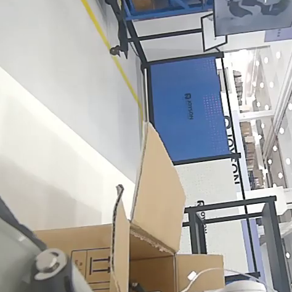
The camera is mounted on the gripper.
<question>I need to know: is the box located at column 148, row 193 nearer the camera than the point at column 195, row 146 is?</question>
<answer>Yes</answer>
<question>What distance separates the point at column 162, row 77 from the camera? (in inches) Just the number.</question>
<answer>162.4</answer>
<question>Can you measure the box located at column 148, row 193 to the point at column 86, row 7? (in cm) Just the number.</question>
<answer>257.9</answer>
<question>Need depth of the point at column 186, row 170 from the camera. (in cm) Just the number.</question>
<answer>352.4</answer>
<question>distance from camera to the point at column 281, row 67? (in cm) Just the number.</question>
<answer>530.4</answer>
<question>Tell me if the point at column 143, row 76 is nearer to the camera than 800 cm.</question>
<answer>Yes</answer>
